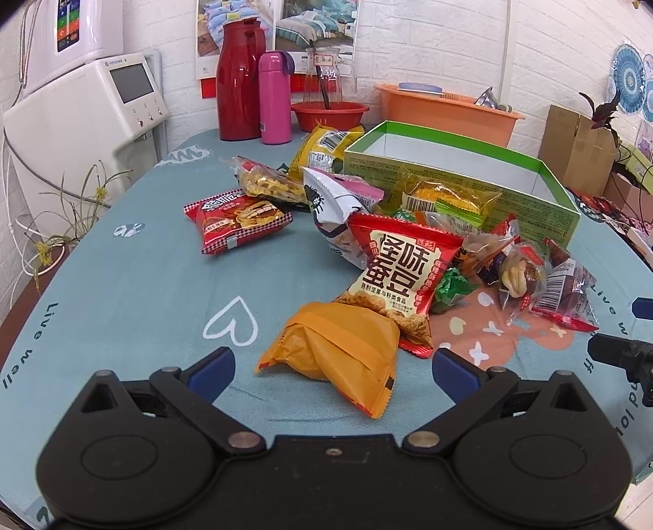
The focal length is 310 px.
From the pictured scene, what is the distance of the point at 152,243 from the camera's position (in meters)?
0.297

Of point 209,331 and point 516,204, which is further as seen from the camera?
point 516,204

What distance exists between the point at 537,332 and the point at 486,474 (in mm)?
221

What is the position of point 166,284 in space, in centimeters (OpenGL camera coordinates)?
(-15.4, -0.4, -24.8)

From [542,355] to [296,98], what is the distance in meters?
0.745

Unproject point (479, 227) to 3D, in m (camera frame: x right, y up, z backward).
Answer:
(0.136, 0.049, -0.260)

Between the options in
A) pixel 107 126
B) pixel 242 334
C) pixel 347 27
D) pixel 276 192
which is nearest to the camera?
pixel 242 334

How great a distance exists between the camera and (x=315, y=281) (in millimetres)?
256

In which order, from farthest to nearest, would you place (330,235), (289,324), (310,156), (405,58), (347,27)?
(405,58), (347,27), (310,156), (330,235), (289,324)

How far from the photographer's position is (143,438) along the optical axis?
5.2 cm

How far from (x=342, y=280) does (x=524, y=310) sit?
167 millimetres

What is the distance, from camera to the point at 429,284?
0.204 metres

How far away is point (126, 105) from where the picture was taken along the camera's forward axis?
1.496 feet

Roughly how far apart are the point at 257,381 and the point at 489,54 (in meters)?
0.941

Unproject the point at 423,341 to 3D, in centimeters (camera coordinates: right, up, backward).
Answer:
(6.1, -4.2, -20.1)

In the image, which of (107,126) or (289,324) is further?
(107,126)

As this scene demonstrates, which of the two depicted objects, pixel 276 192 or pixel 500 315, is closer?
pixel 500 315

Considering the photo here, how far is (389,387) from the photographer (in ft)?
0.551

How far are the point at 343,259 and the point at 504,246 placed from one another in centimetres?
14.2

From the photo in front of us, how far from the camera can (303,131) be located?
64.0 cm

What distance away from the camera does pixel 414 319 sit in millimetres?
198

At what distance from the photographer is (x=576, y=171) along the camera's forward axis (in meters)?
0.674

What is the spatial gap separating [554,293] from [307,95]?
0.665 m
